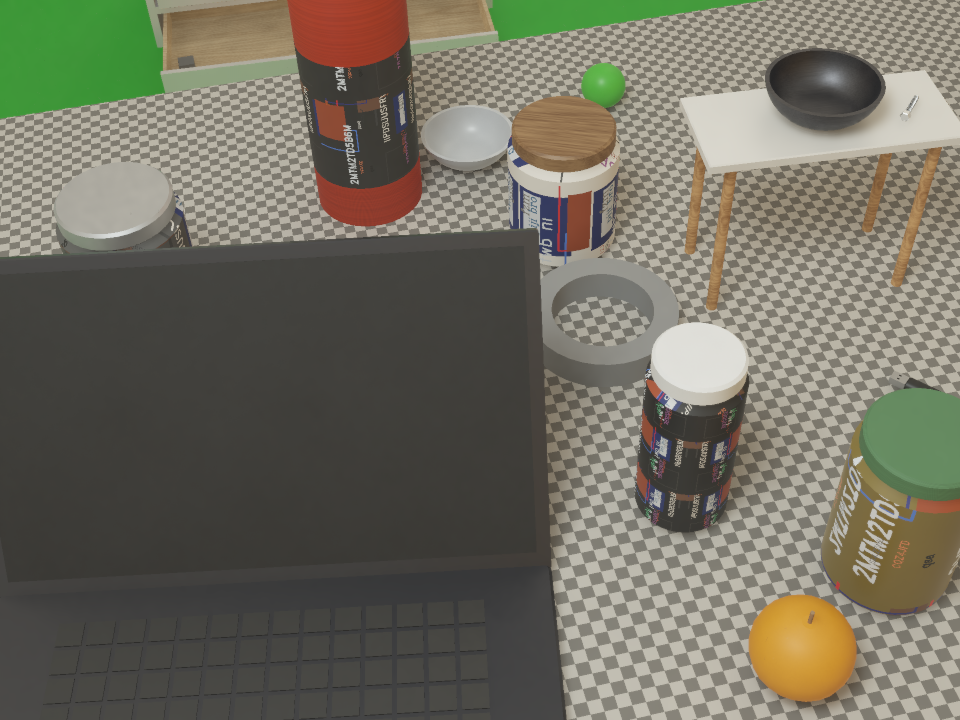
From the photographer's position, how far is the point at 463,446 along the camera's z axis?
0.77m

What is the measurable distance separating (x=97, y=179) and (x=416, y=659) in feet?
1.32

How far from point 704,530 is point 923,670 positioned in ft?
0.52

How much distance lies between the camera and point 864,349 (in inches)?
36.66

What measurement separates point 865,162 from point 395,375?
1.735 ft

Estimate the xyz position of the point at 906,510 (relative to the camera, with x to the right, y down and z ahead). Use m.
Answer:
(0.237, 0.083, 0.698)

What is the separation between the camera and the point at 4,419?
2.496 feet

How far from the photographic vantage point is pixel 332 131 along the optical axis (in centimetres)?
97.7

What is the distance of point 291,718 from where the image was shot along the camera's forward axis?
2.397 ft

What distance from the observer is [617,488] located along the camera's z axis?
852 mm

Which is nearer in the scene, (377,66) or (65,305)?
(65,305)

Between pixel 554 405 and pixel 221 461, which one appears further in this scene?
pixel 554 405

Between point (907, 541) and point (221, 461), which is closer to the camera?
point (907, 541)

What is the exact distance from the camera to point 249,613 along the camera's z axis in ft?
2.56

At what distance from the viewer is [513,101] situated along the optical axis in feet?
3.79

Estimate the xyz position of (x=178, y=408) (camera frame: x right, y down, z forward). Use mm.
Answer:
(-182, 29, 761)

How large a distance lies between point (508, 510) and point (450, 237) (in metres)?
0.18
